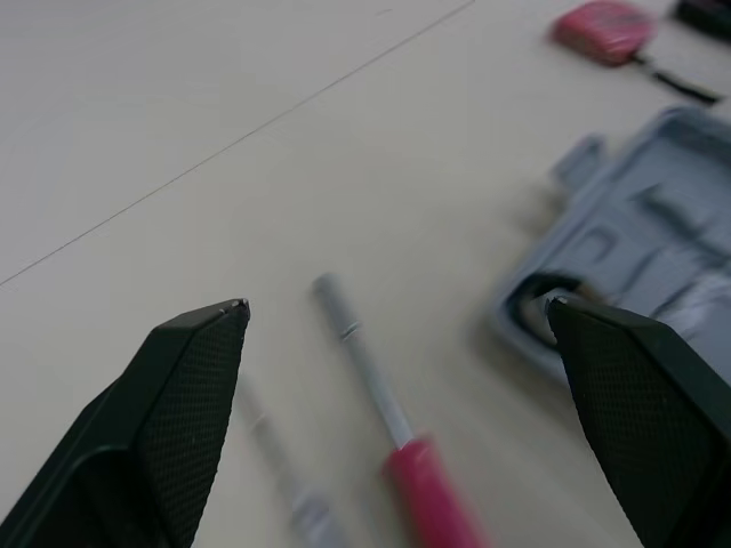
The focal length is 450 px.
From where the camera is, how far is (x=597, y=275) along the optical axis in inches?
8.32

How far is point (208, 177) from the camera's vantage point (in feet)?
0.922

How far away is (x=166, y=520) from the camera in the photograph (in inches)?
2.51

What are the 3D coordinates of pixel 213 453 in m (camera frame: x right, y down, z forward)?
(-0.027, 0.032, 0.081)

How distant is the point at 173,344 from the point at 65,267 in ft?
0.737

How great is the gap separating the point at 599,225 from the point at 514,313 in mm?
77

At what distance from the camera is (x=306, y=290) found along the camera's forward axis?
0.228 meters

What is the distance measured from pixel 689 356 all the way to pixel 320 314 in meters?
0.168

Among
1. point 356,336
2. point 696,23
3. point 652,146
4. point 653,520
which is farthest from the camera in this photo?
point 696,23

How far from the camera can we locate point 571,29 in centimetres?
33.6

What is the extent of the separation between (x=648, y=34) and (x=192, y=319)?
1.295 feet

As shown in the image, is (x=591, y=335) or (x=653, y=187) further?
(x=653, y=187)

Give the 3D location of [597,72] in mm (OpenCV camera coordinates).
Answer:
(173, -150, 321)

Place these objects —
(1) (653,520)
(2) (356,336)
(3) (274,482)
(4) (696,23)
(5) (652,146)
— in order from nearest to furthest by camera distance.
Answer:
(1) (653,520) < (3) (274,482) < (2) (356,336) < (5) (652,146) < (4) (696,23)

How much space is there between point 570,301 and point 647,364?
2.6cm

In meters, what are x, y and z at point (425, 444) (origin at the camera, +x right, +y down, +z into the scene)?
(0.025, 0.064, 0.173)

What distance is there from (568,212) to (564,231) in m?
0.012

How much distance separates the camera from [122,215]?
0.268 m

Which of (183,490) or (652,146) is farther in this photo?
(652,146)

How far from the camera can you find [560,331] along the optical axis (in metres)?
0.095

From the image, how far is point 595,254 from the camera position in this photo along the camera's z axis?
218 millimetres

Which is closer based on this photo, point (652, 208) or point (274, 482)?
point (274, 482)

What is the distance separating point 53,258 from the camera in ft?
0.832
